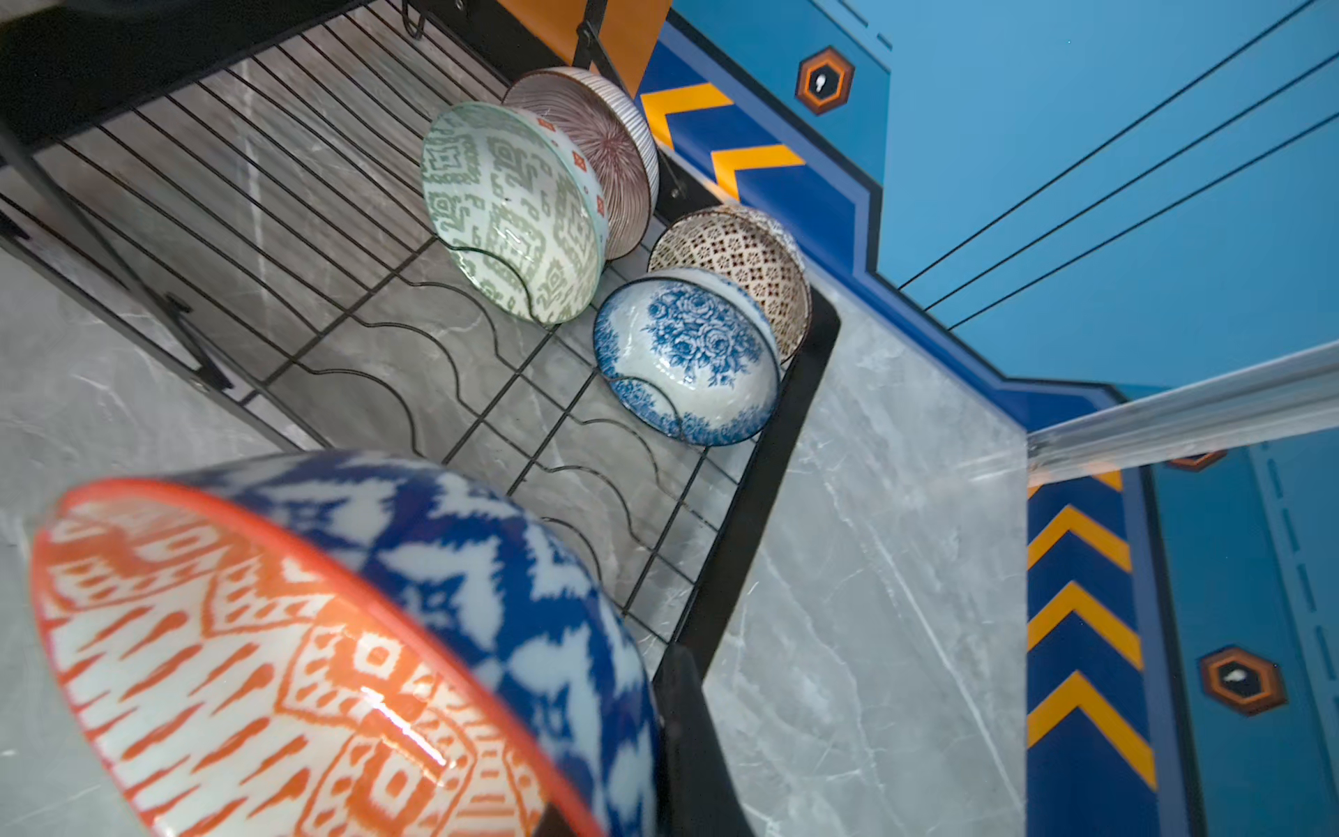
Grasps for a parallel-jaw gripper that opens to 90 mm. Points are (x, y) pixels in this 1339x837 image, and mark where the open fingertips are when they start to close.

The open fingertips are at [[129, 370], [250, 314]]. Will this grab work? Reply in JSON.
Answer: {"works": true}

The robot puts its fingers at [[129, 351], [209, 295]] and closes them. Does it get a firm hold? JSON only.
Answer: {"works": true}

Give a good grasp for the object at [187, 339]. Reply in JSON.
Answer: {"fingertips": [[134, 350], [215, 303]]}

